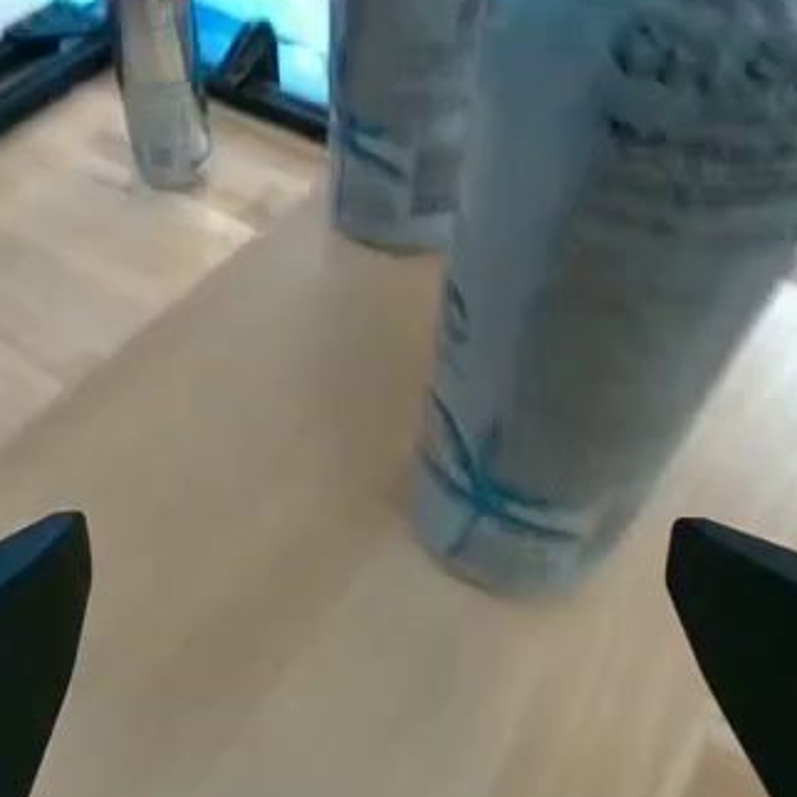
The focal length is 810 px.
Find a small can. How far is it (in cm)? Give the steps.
Position in the image: (147, 13)
Opposite edges: (119, 79), (195, 69)
Span in the image = √((195 − 119)² + (79 − 69)²) = 77 px
Actual span ≈ 4.6 cm
Depth = focal length × actual span ÷ span in the image = 810 × 4.6 ÷ 77 = 48.4 cm
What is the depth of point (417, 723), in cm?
18.7
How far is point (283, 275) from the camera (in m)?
0.28
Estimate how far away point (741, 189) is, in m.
0.10
